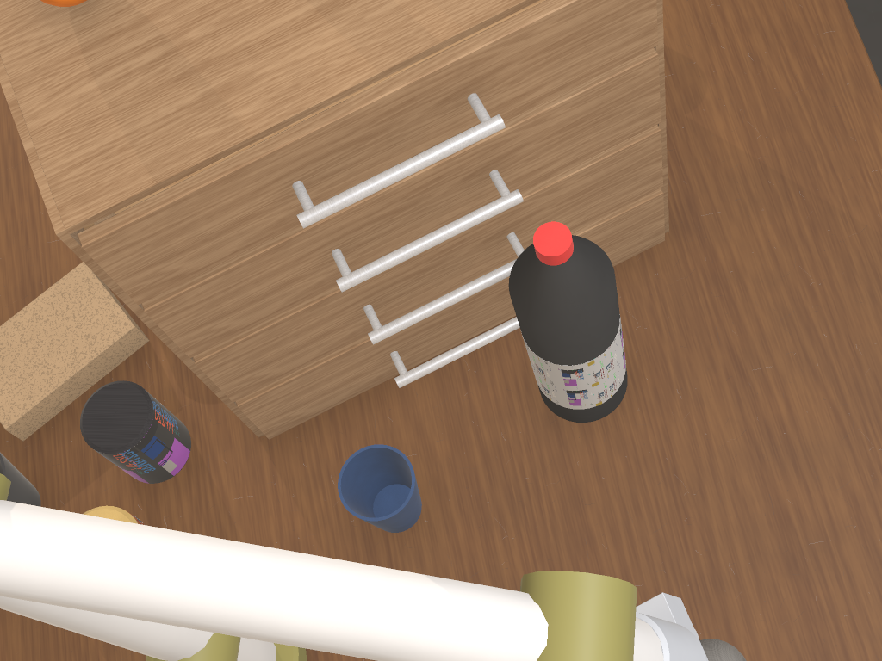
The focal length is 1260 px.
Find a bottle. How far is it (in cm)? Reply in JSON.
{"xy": [570, 323], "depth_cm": 101.8}
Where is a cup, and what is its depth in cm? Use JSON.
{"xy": [381, 488], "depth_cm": 123.7}
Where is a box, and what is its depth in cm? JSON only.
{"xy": [61, 349], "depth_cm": 132.4}
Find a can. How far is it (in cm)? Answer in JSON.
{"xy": [135, 432], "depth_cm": 119.3}
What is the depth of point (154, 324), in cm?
102.7
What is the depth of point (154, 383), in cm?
133.4
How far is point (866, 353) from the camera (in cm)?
121.0
